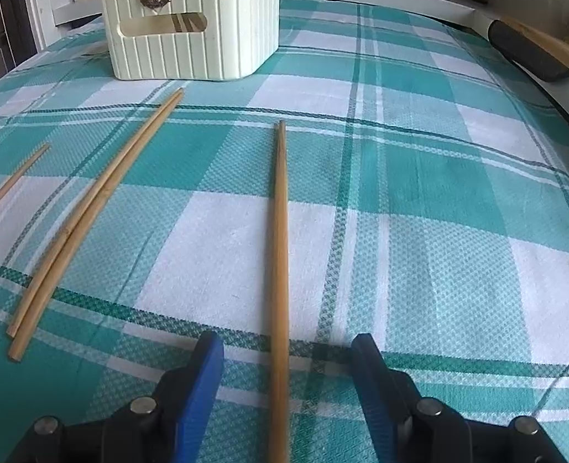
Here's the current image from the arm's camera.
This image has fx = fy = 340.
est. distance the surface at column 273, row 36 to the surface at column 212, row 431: 35.2 cm.
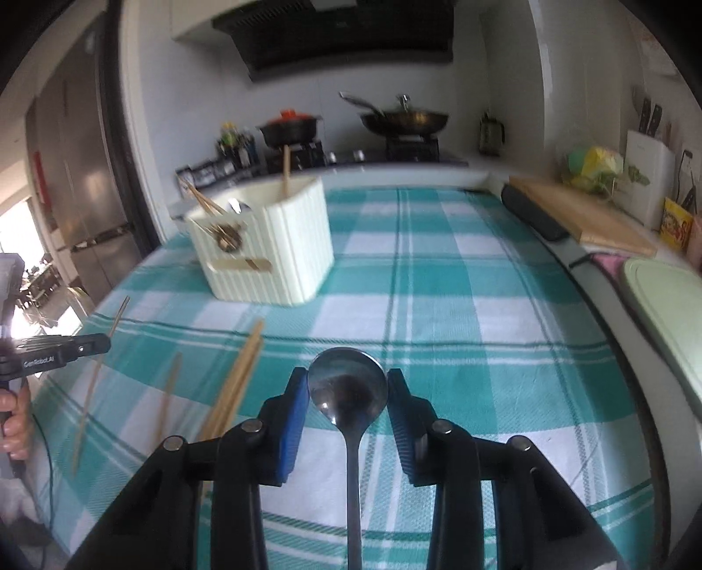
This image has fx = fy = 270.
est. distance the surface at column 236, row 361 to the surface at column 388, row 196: 53.4 cm.
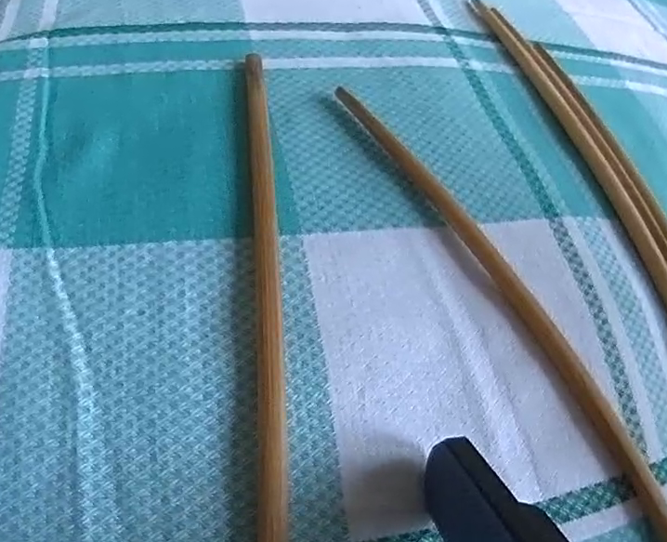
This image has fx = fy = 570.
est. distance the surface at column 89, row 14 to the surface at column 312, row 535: 19.1 cm.
